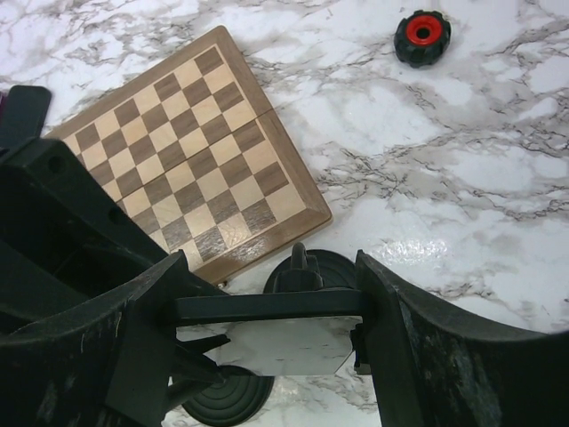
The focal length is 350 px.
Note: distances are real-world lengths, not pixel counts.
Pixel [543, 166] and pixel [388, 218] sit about 16 centimetres from each other.
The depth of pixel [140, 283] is 11 centimetres.
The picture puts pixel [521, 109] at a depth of 36 centimetres.
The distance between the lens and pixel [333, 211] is 38 centimetres.
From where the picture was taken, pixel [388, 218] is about 37 centimetres away.
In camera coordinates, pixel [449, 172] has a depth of 37 centimetres.
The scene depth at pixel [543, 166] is 35 centimetres.
